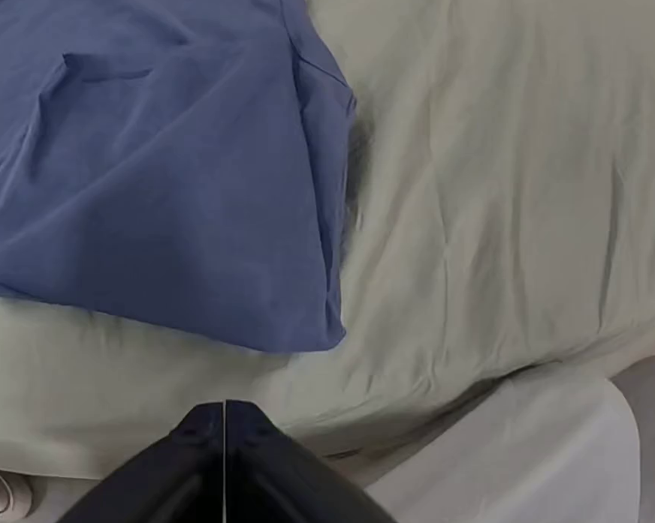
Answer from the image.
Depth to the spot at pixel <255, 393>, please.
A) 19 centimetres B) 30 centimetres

A

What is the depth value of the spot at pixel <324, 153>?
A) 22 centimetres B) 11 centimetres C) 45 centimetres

A

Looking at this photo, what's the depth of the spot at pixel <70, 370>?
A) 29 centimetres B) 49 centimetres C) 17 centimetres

C

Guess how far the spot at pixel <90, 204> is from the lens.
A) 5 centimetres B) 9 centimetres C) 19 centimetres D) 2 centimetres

C

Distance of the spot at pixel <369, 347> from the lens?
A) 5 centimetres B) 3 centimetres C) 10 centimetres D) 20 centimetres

D

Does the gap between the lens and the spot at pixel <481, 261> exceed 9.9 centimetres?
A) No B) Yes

B

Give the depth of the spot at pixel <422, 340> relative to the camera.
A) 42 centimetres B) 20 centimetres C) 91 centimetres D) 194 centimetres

B

